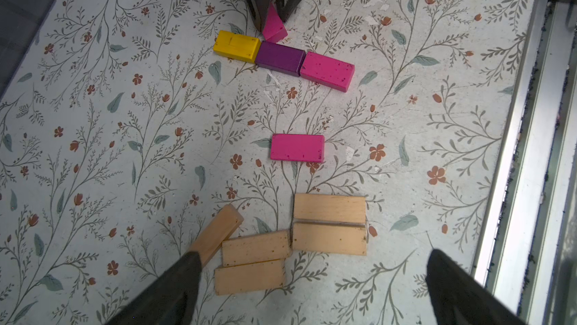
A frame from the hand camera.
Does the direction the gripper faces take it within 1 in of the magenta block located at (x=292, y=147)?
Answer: Nope
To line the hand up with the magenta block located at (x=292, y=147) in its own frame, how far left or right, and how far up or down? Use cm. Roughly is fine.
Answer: left by 2; down by 4
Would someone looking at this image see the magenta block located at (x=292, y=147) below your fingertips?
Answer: Nope
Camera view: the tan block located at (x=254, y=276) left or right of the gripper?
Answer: left
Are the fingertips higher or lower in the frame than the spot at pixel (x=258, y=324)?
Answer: Higher
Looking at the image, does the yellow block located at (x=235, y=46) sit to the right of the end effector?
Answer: Nope
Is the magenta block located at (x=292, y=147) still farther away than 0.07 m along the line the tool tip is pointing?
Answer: Yep
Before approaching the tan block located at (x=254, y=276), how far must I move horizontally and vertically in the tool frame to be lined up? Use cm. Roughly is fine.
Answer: left by 6; down by 15
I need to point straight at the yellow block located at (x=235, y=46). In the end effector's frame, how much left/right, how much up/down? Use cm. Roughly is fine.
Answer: left by 10; up by 5
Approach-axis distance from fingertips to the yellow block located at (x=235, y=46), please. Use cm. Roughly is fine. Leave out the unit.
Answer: 25
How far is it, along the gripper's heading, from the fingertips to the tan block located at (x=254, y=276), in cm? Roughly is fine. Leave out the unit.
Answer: 9
